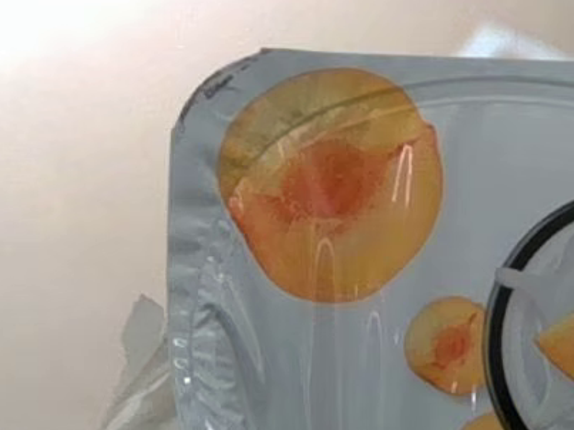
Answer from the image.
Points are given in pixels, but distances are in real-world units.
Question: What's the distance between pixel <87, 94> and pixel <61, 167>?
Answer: 5.1 centimeters

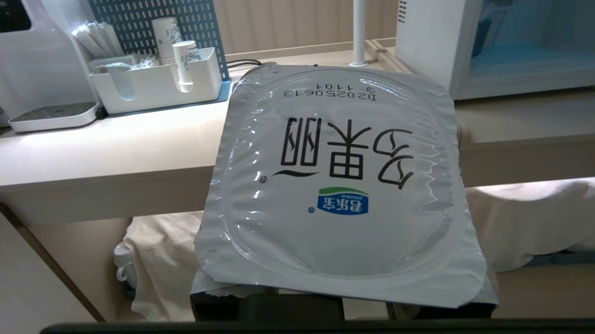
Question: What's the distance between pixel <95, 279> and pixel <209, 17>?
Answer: 73.0 centimeters

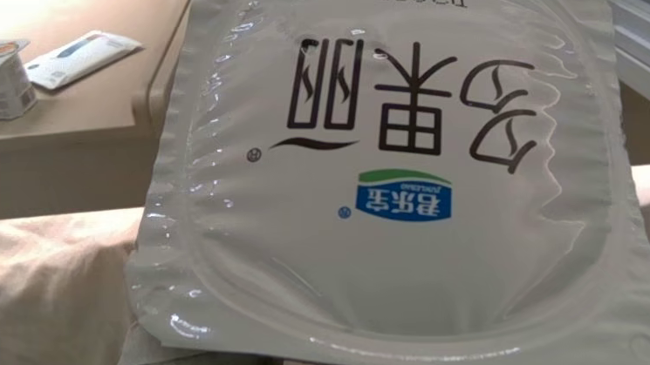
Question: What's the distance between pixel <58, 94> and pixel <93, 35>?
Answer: 13.6 centimeters

